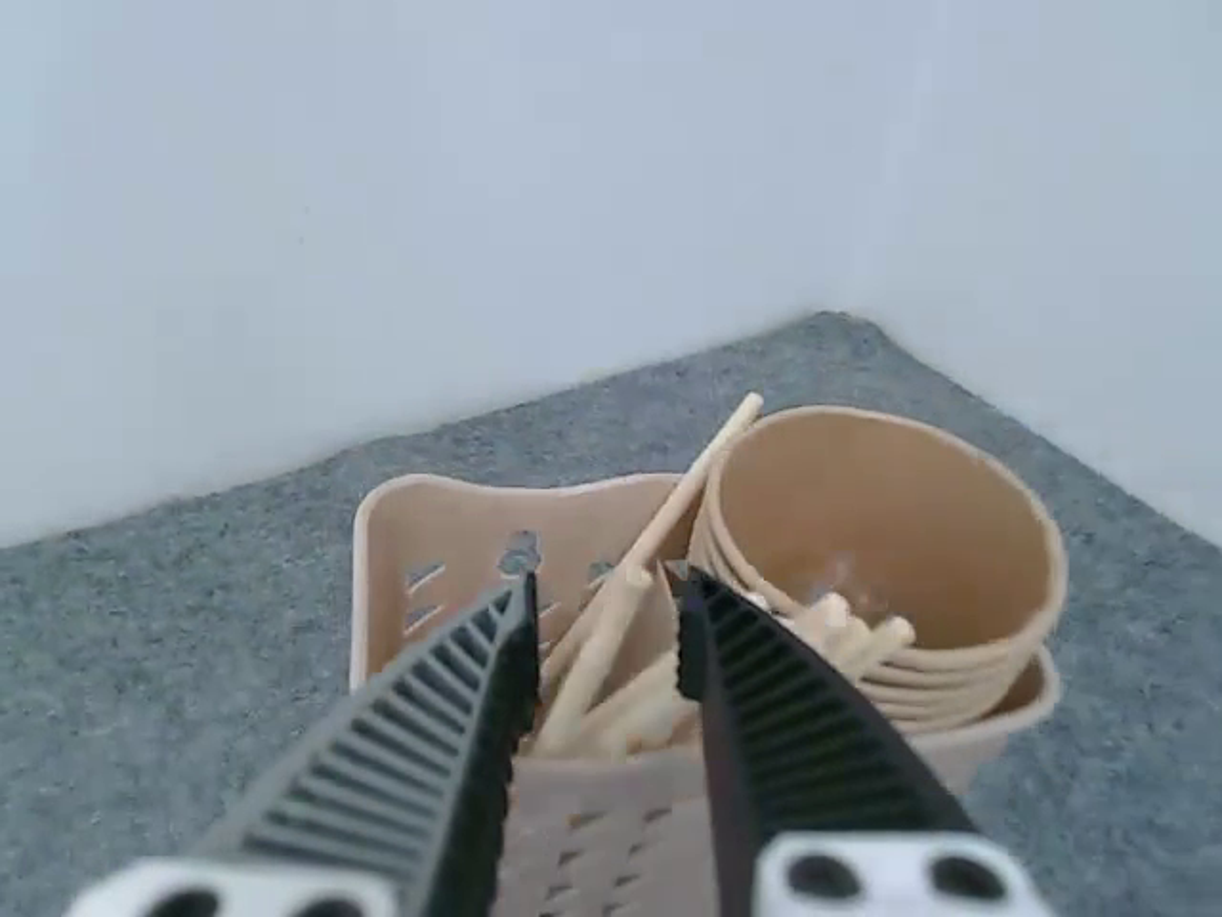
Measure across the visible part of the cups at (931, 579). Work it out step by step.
True size ≈ 7.9 cm
Edge pixels: (746, 431), (1032, 660)
Size in the image = √((1032 - 746)² + (660 - 431)²) = 366 px
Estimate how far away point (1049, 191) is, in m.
0.54
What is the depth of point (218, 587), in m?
0.37
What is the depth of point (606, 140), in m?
0.45
